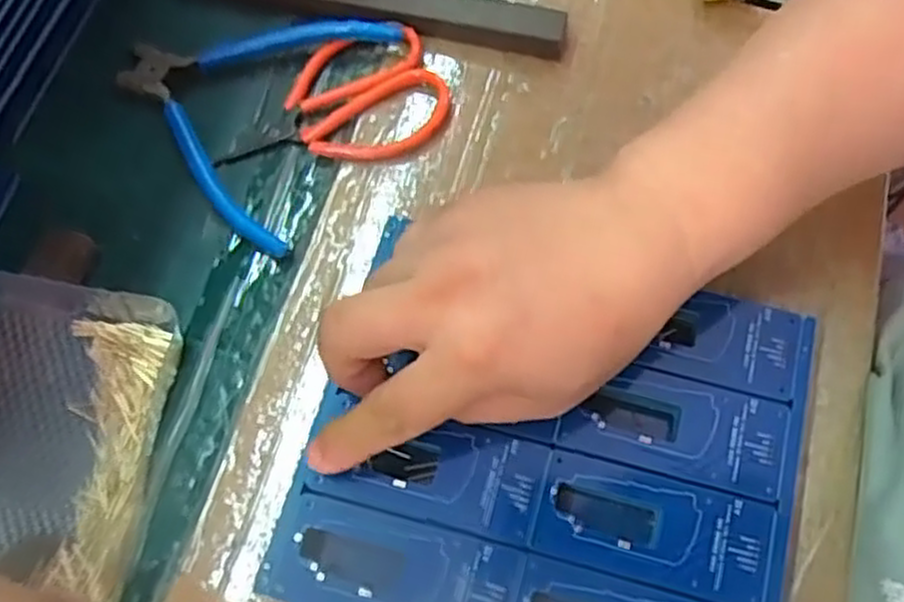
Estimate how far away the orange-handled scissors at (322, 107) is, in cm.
39.5
